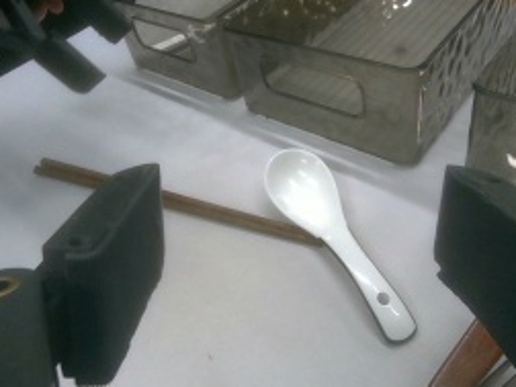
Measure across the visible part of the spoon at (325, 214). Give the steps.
Physical size ≈ 12.8 cm
Endpoints: (277, 157), (415, 321)
Size in pixels = √((415 − 277)² + (321 − 157)²) = 214 px
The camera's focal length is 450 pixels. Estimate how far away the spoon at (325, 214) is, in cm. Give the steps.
Depth = focal length × physical size ÷ size in pixels = 450 × 12.8 ÷ 214 = 26.9 cm
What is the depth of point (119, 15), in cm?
34.6
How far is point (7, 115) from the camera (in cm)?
44.9
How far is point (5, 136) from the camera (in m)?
0.422
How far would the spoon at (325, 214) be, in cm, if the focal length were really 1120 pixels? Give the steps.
Depth = focal length × physical size ÷ size in pixels = 1120 × 12.8 ÷ 214 = 67.0 cm
